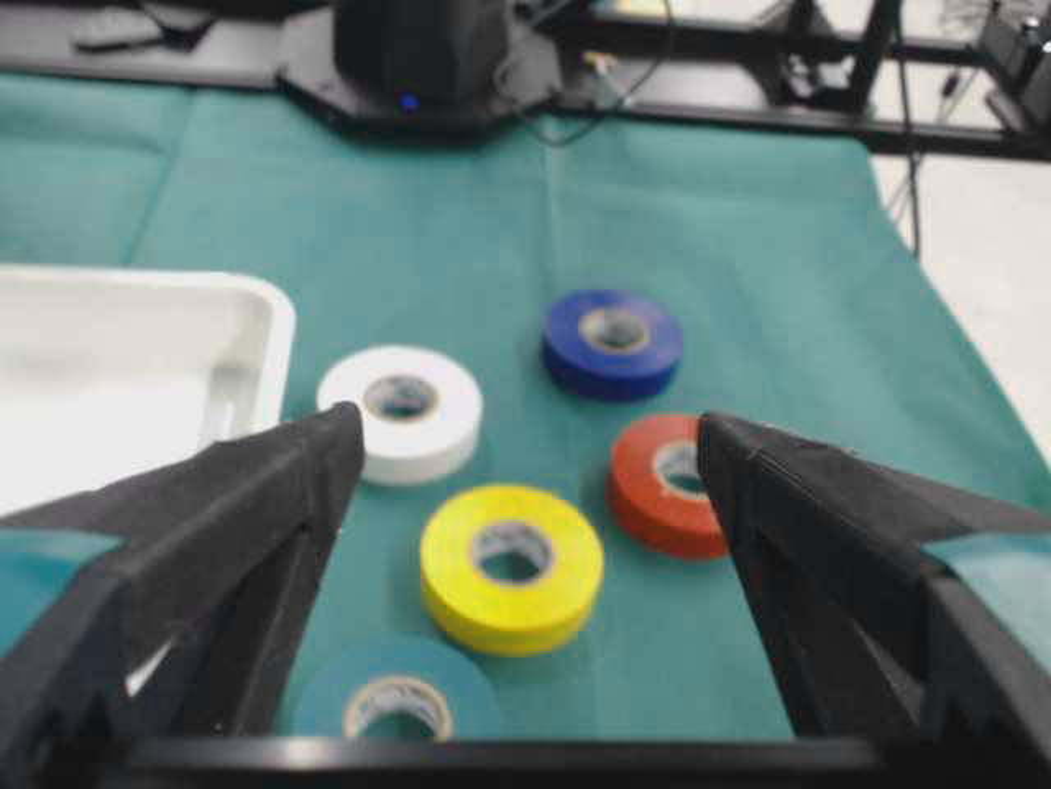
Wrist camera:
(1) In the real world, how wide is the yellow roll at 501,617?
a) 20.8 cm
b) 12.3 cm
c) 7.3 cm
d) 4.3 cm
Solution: c)
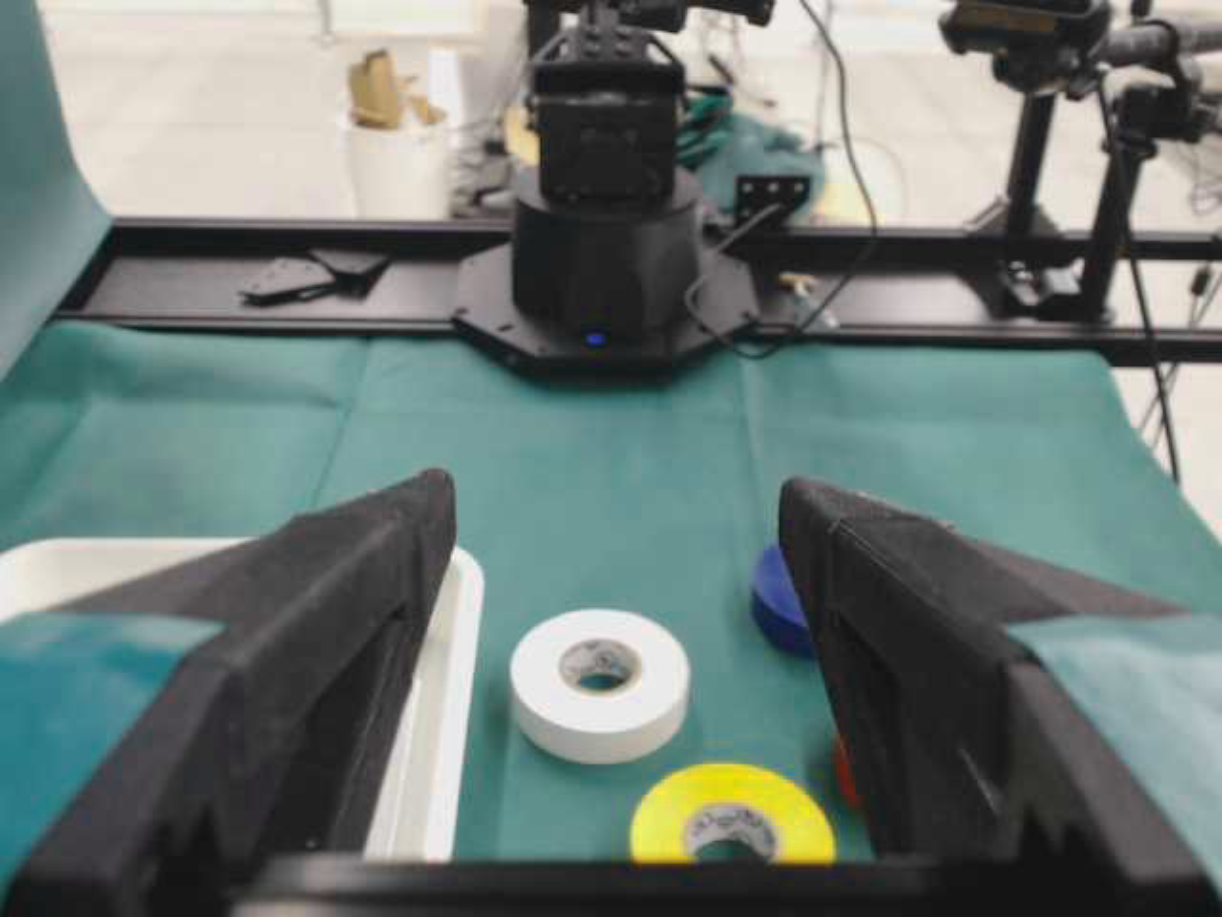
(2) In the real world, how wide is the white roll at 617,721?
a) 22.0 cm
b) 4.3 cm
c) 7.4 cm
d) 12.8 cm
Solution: c)
